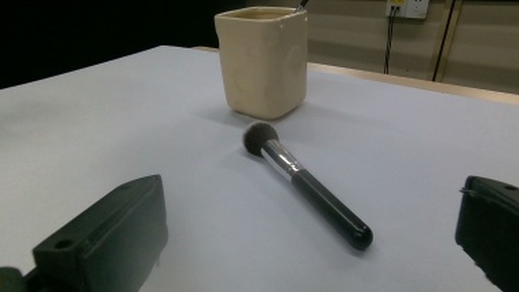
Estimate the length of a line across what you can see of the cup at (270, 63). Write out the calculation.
Actual span: about 9.6 cm
Edge pixels: (220, 63), (306, 63)
Apparent span = 306 - 220 = 86 px
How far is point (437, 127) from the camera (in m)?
0.323
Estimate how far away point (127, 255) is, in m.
0.069
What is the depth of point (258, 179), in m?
0.259
